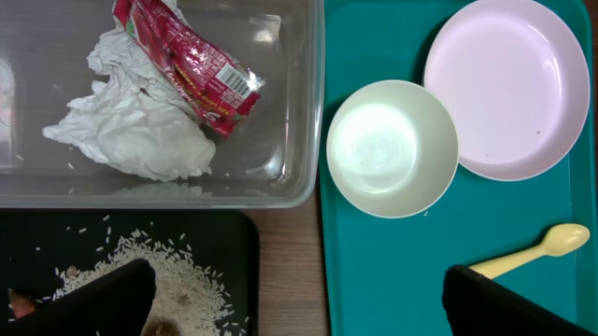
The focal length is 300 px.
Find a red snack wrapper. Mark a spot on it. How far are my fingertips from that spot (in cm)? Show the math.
Where the fingertips would meet: at (297, 276), depth ~ 9.5 cm
Red snack wrapper: at (217, 85), depth ~ 26.2 cm
Ahead = object depth - fingertip depth = 26.2 - 9.5 = 16.7 cm
Right of the fingertips ~ -7.1 cm
Down from the fingertips ~ -10.6 cm
Total distance = sqrt(ahead**2 + right**2 + down**2) = sqrt(16.7**2 + (-7.1)**2 + (-10.6)**2) = 21.0 cm
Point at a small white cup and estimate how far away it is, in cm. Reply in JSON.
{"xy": [393, 144], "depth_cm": 30.6}
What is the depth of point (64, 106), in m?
0.267
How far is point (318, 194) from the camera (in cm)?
30.3
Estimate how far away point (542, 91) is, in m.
0.332
